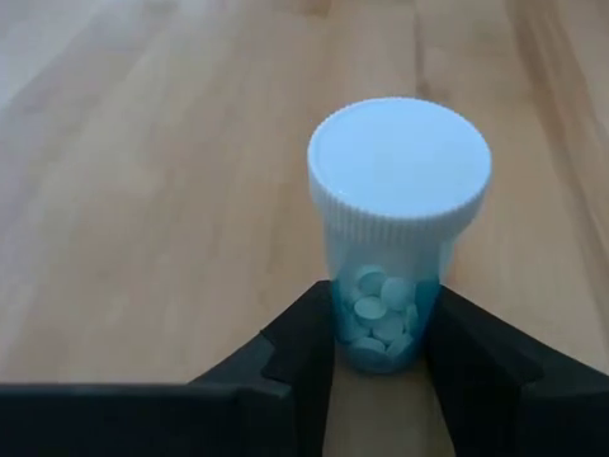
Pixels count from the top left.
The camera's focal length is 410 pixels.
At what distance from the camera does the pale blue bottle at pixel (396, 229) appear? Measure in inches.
2.3
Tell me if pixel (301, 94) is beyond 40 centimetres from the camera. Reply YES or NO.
NO
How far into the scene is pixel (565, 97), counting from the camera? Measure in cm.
16.5
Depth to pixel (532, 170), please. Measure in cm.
14.0
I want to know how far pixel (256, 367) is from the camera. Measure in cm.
6.4
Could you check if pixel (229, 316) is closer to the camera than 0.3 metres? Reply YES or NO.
YES
